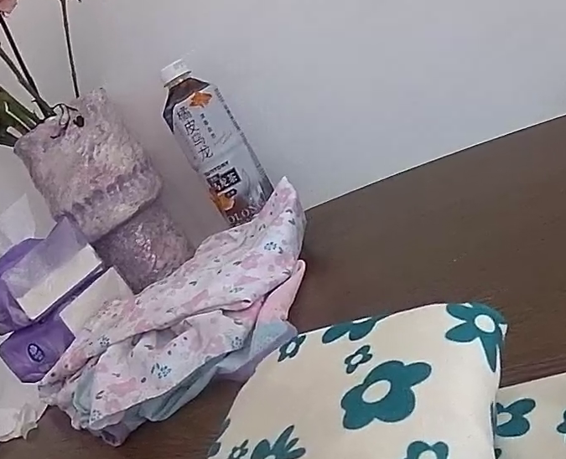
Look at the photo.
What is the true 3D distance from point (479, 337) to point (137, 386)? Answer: 28.3 cm
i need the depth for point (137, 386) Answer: 41.7 cm
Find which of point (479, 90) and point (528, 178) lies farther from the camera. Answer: point (479, 90)
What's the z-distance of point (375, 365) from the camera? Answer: 20.3 cm
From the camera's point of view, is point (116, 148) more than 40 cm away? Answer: yes
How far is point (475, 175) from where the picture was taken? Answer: 51.5 cm
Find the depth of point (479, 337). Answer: 19.9 cm
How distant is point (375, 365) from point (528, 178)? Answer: 30.5 cm
